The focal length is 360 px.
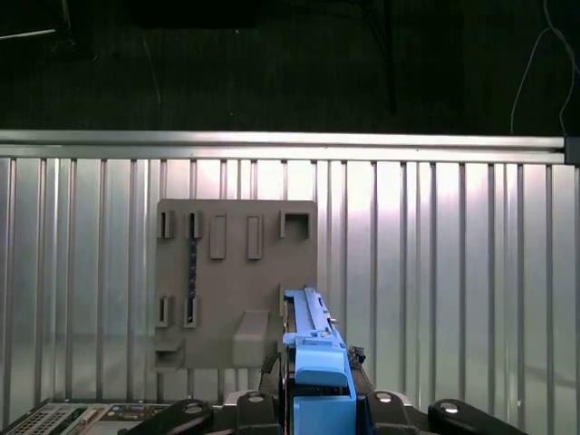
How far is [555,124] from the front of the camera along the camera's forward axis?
1.315m

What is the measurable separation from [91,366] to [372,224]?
1.355 feet

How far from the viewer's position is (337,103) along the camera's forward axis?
1294 mm

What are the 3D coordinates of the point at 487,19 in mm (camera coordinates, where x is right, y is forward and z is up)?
(734, 1321, 753)

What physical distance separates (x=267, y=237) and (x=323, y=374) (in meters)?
0.346

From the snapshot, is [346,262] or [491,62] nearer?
[346,262]

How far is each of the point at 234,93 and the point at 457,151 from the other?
98.8 cm

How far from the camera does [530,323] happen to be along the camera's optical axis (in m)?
0.473

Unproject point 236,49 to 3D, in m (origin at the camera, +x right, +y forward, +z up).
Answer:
(-0.196, 1.293, 0.624)

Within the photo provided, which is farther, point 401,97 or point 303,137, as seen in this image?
point 401,97

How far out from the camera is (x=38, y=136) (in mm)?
467

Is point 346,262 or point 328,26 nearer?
point 346,262

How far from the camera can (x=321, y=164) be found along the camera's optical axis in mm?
475

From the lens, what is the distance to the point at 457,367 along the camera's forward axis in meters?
0.470

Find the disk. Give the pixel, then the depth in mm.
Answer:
[313,343], 138 mm

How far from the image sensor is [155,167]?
47.1 cm

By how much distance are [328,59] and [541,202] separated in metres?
1.014

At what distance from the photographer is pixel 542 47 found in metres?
1.326

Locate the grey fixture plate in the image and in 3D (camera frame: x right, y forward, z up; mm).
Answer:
(236, 282), at (-69, 459, -78)
